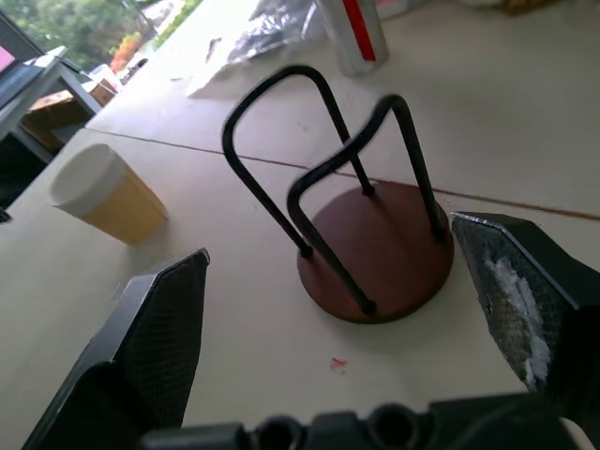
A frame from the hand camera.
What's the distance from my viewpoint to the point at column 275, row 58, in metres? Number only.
0.47

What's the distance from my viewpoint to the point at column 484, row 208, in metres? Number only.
0.22

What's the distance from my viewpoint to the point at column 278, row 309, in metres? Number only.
0.24

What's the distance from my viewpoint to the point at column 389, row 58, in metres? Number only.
0.36

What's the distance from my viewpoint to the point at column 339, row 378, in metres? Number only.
0.20

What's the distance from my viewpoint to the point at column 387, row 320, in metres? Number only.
0.20

